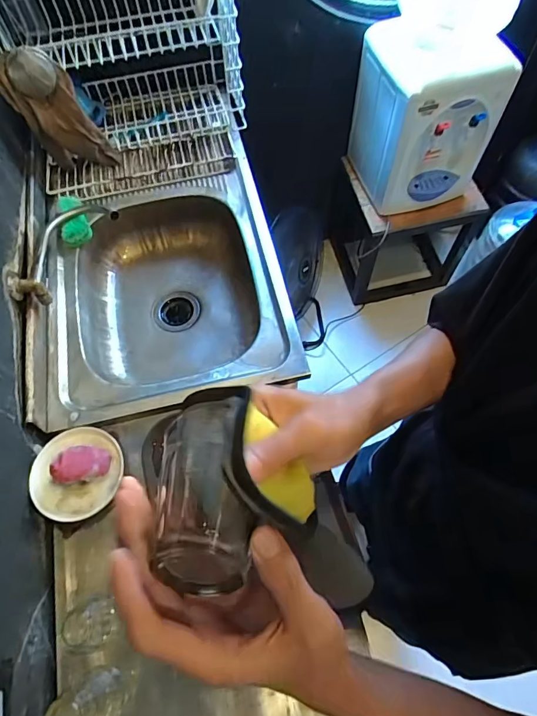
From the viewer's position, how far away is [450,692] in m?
0.324

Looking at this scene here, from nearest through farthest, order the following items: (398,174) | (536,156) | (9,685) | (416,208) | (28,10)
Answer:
(9,685)
(28,10)
(398,174)
(416,208)
(536,156)

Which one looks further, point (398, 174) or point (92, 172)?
point (398, 174)

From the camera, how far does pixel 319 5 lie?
1097 millimetres

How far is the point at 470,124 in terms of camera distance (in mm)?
1126

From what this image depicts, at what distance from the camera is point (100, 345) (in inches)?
37.25

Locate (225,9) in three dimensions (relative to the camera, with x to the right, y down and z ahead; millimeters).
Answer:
(-91, -749, 929)

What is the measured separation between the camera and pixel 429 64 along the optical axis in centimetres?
119.5

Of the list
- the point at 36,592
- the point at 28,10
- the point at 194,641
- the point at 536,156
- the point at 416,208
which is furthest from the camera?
the point at 536,156

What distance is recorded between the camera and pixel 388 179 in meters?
1.264

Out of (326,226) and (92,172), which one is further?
(326,226)

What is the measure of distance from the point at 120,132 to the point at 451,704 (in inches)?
46.91

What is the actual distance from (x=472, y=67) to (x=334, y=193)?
598 millimetres

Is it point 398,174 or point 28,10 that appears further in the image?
point 398,174

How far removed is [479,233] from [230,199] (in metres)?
1.024

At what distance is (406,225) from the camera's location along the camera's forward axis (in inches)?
56.62

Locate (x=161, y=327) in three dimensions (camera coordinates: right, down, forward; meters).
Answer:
(-0.251, -0.071, 1.019)

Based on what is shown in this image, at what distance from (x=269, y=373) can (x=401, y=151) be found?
29.89 inches

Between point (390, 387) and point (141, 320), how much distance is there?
794 mm

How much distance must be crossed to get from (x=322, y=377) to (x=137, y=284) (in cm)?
83.1

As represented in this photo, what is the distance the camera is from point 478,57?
1156 millimetres

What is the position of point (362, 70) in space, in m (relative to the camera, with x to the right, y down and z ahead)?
(0.272, -0.829, 1.248)

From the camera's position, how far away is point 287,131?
1.317 m
